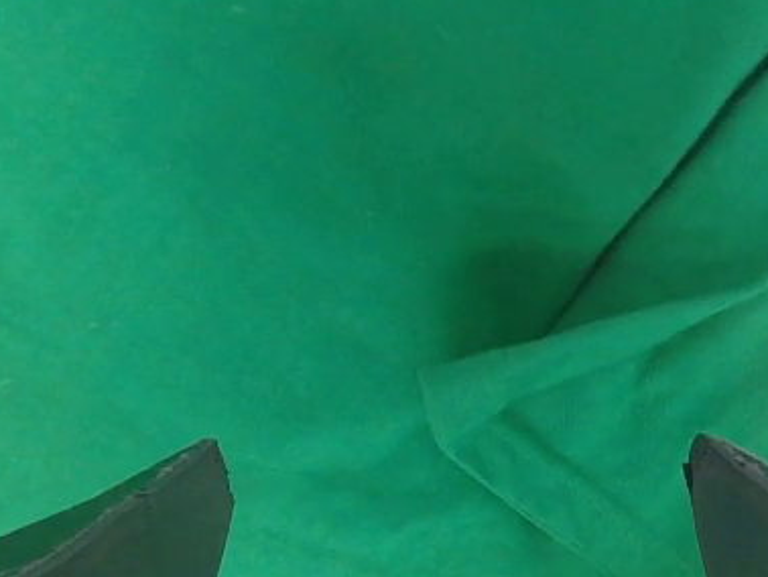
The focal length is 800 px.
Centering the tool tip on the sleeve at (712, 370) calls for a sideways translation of 78 millimeters to the right.
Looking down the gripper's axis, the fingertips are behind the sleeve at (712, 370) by 74 millimeters.
